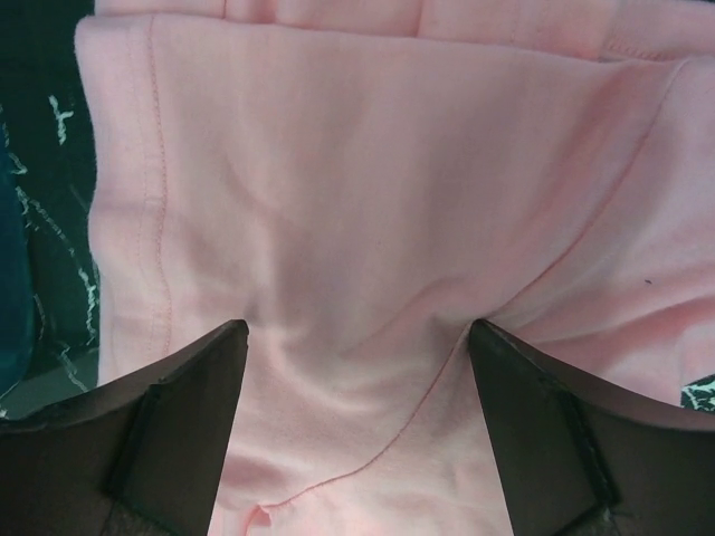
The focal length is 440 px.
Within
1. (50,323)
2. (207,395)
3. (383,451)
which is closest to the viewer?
(207,395)

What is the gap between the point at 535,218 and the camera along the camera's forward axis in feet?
0.426

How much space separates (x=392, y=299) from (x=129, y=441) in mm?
88

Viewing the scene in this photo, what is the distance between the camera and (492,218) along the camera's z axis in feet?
0.435

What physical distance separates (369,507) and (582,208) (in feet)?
0.438

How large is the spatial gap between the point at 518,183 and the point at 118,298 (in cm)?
14.4

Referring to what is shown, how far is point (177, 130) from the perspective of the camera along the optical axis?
0.140 meters

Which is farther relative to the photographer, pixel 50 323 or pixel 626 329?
pixel 50 323

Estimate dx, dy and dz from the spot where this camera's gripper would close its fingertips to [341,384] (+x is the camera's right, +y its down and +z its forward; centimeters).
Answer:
(-0.6, 2.0, 0.6)

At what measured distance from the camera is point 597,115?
120 millimetres

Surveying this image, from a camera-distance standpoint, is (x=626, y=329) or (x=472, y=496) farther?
(x=472, y=496)

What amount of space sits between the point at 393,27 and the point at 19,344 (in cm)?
19.6

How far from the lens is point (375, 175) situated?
0.134 m

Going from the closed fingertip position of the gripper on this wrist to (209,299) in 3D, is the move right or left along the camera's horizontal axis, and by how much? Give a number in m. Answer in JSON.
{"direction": "left", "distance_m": 0.052}

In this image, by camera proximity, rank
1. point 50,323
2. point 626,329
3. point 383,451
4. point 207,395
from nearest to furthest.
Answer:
point 207,395 < point 626,329 < point 383,451 < point 50,323

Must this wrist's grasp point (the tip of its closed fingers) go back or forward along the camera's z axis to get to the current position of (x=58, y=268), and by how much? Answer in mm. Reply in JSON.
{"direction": "forward", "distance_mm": 24}

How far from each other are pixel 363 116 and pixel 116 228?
92 mm

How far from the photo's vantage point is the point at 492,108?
12.4 cm

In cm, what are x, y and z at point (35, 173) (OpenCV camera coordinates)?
(-12.1, -3.7, 16.0)

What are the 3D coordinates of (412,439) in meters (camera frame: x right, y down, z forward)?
(0.018, 0.060, 0.158)

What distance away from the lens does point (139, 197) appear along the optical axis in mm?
147

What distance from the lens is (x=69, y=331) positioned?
0.605ft

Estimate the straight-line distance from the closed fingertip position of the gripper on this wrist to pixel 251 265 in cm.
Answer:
4.2

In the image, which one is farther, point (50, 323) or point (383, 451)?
point (50, 323)

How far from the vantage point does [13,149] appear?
158 mm

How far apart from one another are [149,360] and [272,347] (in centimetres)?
5.1

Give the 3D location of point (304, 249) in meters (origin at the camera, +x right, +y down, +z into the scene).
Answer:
(-0.019, -0.008, 0.145)
